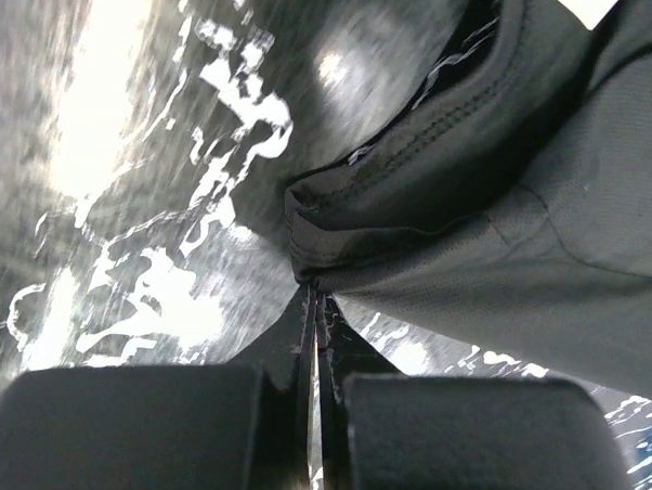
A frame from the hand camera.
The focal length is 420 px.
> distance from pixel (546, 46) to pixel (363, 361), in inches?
4.2
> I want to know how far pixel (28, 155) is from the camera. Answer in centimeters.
11.6
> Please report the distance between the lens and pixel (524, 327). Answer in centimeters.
17.8
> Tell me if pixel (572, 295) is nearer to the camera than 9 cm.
No.
